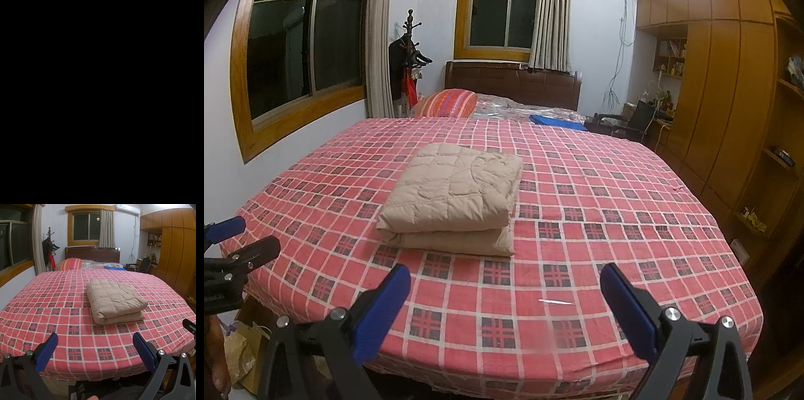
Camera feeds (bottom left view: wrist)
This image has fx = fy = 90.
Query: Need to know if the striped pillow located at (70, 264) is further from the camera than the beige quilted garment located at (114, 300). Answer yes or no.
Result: Yes.
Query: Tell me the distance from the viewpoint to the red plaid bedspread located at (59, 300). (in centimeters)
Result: 42.6 cm.
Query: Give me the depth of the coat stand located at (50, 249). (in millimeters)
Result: 2118 mm.
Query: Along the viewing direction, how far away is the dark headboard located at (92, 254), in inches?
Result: 110.7 in.
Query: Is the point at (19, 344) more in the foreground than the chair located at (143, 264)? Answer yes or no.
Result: Yes.
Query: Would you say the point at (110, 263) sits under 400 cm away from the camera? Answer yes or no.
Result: Yes.
